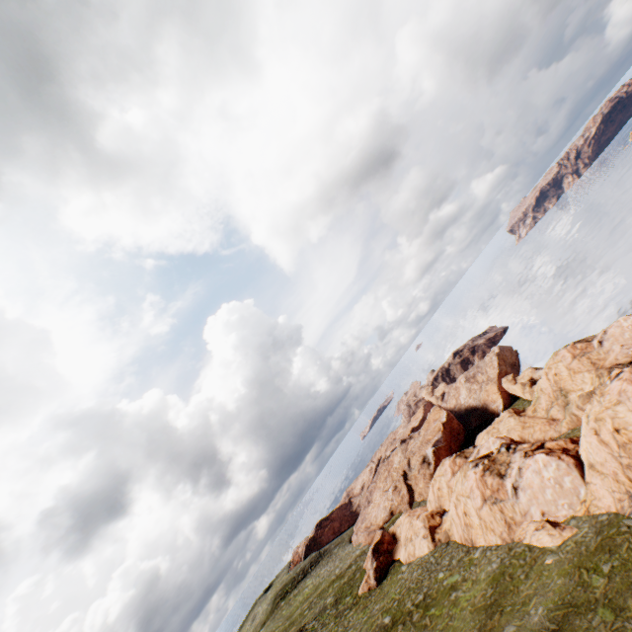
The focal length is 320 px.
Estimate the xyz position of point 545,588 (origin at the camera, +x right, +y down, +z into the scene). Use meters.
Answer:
(15.30, 18.13, 21.06)

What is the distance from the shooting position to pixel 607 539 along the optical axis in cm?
2077

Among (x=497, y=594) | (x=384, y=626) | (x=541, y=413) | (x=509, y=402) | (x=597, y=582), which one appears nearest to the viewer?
(x=597, y=582)

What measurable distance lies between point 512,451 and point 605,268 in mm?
73826

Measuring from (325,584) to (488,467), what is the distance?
150 ft

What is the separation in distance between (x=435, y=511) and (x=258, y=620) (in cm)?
5959

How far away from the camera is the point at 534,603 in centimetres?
2030

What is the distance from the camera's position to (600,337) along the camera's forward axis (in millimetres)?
46250

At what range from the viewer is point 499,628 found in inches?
800

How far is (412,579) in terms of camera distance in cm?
3681

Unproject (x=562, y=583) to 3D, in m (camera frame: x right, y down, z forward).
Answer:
(15.79, 17.12, 20.25)

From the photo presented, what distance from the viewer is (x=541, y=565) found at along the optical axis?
23688mm

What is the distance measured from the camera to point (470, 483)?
35438 mm

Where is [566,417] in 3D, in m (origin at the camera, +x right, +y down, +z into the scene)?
(33.20, 13.42, 41.91)

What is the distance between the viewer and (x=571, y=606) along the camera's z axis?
17.9 m

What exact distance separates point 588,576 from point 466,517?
57.5 ft

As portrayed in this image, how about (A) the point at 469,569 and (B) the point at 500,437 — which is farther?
(B) the point at 500,437

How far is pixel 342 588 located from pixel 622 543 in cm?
4612

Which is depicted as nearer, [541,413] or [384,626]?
[384,626]

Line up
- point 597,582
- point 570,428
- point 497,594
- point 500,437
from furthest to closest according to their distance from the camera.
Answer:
point 500,437, point 570,428, point 497,594, point 597,582

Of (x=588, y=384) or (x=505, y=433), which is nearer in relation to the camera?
(x=588, y=384)

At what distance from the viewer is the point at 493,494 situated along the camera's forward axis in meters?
32.5

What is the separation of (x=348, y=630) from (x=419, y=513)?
1897 centimetres
